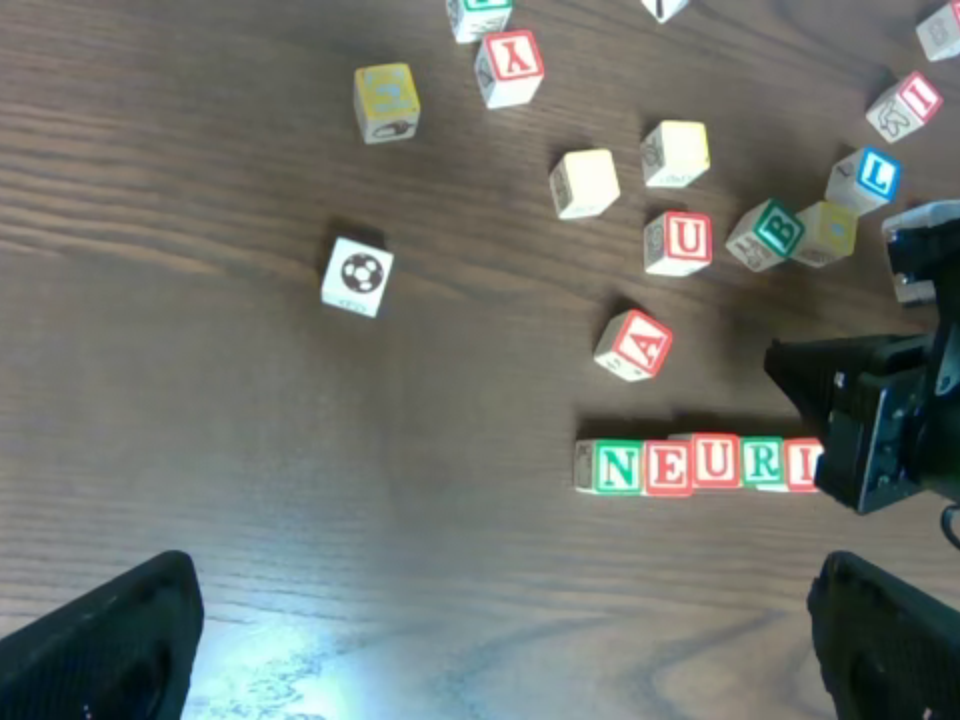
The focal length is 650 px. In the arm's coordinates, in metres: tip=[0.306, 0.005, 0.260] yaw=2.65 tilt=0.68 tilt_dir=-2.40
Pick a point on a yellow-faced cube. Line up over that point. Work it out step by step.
Yellow-faced cube: pixel (387, 101)
Spot straight below the gripper: (370, 508)
Gap right in the picture ≈ -0.003 m
Gap up in the picture ≈ 0.221 m
Picture right, in the arm's axes = (cos(yaw), sin(yaw)) = (cos(2.65), sin(2.65)) = (-0.882, 0.472)
Picture up, in the arm's axes = (-sin(yaw), cos(yaw)) = (-0.472, -0.882)
Move = gap right · picture right + gap up · picture up = -0.003 · (-0.882, 0.472) + 0.221 · (-0.472, -0.882) = (-0.102, -0.196) m
Target = tip + move = (0.306, 0.005) + (-0.102, -0.196) = (0.204, -0.191) m
Length of the move = √((-0.102)² + (-0.196)²) = 0.221 m
Lined up before moving (within 0.02 m)? 0.221 ≥ 0.02, so no
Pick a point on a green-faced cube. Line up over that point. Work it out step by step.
Green-faced cube: pixel (609, 459)
Spot straight below the gripper: (370, 508)
Gap right in the picture ≈ 0.125 m
Gap up in the picture ≈ 0.029 m
Picture right, in the arm's axes = (cos(yaw), sin(yaw)) = (cos(2.65), sin(2.65)) = (-0.882, 0.472)
Picture up, in the arm's axes = (-sin(yaw), cos(yaw)) = (-0.472, -0.882)
Move = gap right · picture right + gap up · picture up = 0.125 · (-0.882, 0.472) + 0.029 · (-0.472, -0.882) = (-0.124, 0.033) m
Target = tip + move = (0.306, 0.005) + (-0.124, 0.033) = (0.182, 0.038) m
Length of the move = √((-0.124)² + 0.033²) = 0.128 m
Lined up before moving (within 0.02 m)? 0.128 ≥ 0.02, so no
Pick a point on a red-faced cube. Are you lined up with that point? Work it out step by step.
Red-faced cube: pixel (681, 231)
Spot straight below the gripper: (370, 508)
Gap right in the picture ≈ 0.174 m
Gap up in the picture ≈ 0.164 m
Picture right, in the arm's axes = (cos(yaw), sin(yaw)) = (cos(2.65), sin(2.65)) = (-0.882, 0.472)
Picture up, in the arm's axes = (-sin(yaw), cos(yaw)) = (-0.472, -0.882)
Move = gap right · picture right + gap up · picture up = 0.174 · (-0.882, 0.472) + 0.164 · (-0.472, -0.882) = (-0.231, -0.063) m
Target = tip + move = (0.306, 0.005) + (-0.231, -0.063) = (0.075, -0.058) m
Length of the move = √((-0.231)² + (-0.063)²) = 0.239 m
Lined up (within 0.02 m)? 0.239 ≥ 0.02, so no
